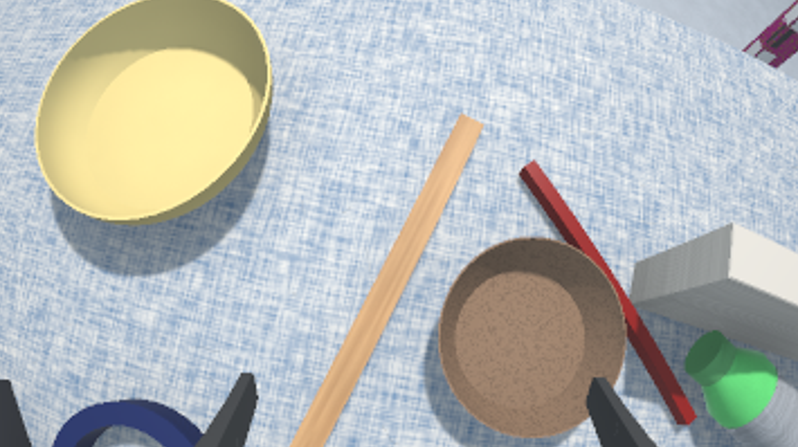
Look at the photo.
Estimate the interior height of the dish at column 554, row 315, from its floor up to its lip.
2.5 centimeters
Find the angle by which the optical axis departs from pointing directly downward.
16 deg
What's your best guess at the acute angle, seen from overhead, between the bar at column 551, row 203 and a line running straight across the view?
57 deg
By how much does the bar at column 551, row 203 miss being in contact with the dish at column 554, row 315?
1.1 centimeters
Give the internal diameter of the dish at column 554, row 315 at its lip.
9.8 centimeters
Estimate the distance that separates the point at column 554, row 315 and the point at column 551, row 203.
6.2 centimeters
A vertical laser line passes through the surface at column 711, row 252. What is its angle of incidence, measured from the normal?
90 deg
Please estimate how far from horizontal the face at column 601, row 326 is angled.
63 deg
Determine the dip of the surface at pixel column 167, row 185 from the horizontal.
0 deg
